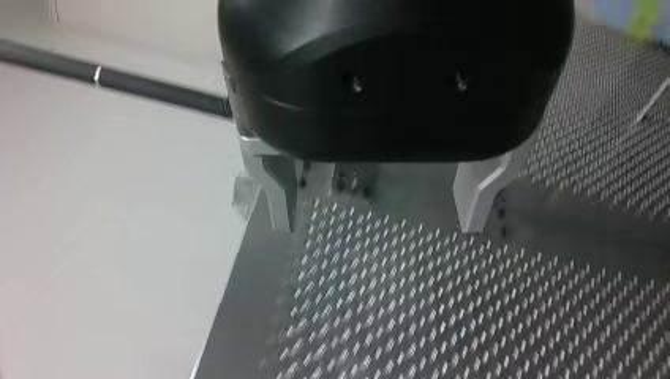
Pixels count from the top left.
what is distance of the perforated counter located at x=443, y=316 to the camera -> Approx. 461 mm.
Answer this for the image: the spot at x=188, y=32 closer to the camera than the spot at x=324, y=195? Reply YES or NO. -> NO.
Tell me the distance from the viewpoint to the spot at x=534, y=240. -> Approx. 565 mm.
